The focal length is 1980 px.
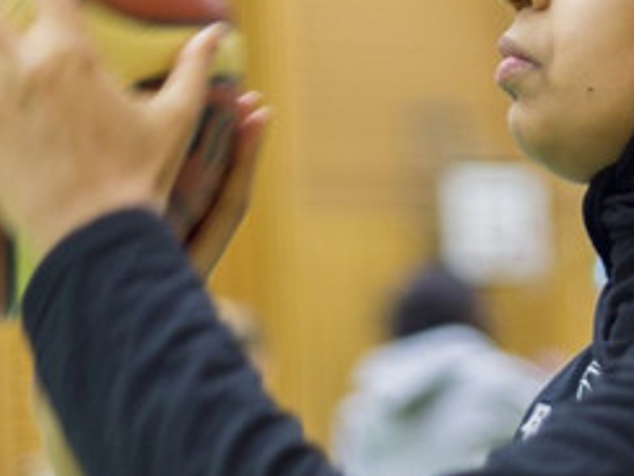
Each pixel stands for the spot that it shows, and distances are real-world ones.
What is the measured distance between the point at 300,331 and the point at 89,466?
1385 centimetres

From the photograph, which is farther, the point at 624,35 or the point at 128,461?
the point at 624,35

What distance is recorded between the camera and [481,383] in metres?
5.76

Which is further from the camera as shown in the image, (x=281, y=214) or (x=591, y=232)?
(x=281, y=214)

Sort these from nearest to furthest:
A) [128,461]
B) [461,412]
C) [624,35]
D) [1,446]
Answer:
[128,461], [624,35], [461,412], [1,446]

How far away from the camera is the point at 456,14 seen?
1583 centimetres

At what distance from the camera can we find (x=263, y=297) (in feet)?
50.3

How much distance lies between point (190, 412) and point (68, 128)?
21 cm

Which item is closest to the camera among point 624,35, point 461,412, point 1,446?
point 624,35

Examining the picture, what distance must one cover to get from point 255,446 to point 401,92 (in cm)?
1438

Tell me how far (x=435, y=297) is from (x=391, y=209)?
31.4 feet

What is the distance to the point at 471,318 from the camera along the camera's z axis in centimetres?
610

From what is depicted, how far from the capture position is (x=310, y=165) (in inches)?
600

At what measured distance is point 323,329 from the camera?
15.3 metres

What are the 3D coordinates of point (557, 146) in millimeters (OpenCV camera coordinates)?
(195, -74, 1601)

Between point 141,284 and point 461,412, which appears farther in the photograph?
point 461,412

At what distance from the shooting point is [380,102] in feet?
51.0

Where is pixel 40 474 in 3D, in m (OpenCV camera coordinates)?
(-1.95, 1.67, 14.24)

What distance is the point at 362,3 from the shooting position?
1553 centimetres

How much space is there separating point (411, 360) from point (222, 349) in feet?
15.0

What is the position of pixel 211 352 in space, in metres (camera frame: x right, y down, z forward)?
(-0.07, 0.07, 1.31)

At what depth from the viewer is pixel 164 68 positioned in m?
1.60

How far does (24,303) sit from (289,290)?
45.2 ft
